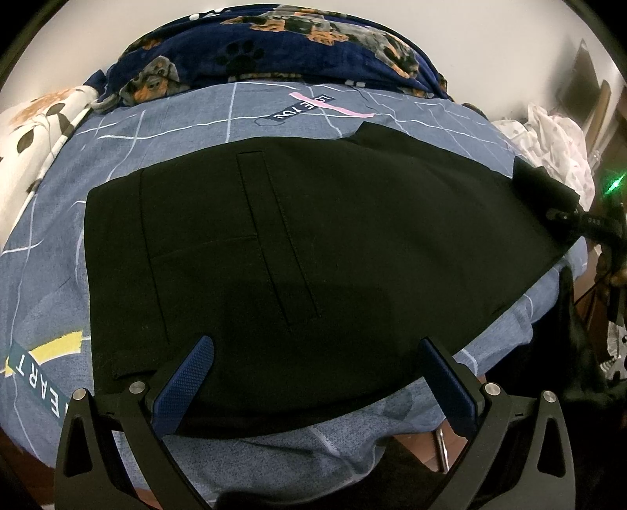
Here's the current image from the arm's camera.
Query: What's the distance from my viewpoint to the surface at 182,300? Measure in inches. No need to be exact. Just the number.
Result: 4
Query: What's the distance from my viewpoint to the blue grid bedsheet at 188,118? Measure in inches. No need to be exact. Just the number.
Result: 9
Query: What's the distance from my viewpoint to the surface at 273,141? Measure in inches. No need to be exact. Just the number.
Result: 6
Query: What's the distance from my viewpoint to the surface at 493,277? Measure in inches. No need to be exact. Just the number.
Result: 7
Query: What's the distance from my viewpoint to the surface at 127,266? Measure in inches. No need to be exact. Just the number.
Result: 4
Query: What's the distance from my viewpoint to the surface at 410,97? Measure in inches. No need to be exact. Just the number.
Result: 16
